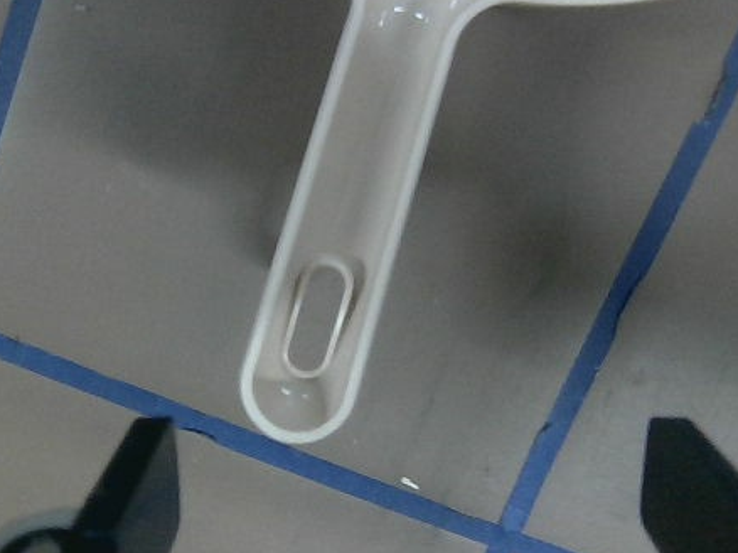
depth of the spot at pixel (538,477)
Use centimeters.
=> ~30 cm
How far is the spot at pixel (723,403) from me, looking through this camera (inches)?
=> ~12 in
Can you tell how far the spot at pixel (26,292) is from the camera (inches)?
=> ~11 in
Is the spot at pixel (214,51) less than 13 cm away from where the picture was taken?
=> No
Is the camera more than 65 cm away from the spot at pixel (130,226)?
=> No
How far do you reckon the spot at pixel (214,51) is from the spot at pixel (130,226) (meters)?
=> ~0.07 m
